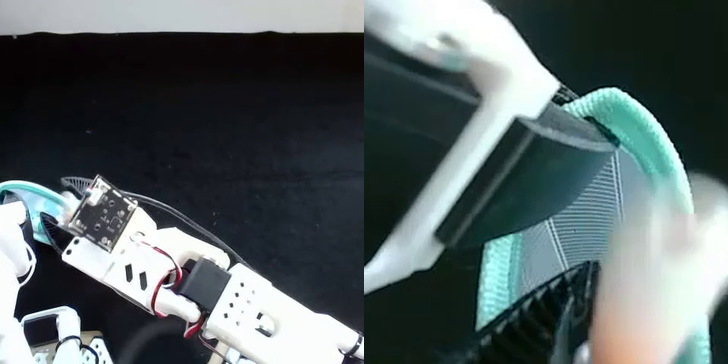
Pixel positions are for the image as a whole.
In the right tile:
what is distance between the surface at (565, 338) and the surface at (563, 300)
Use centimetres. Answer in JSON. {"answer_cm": 0.8}
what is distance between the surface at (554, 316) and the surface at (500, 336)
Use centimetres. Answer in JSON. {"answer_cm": 1.2}
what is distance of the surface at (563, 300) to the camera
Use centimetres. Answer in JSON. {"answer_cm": 11.3}
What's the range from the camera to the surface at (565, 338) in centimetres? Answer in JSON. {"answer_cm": 10.9}
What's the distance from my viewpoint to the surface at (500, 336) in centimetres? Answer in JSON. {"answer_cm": 10.5}
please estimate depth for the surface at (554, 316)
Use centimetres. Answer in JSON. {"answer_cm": 11.2}
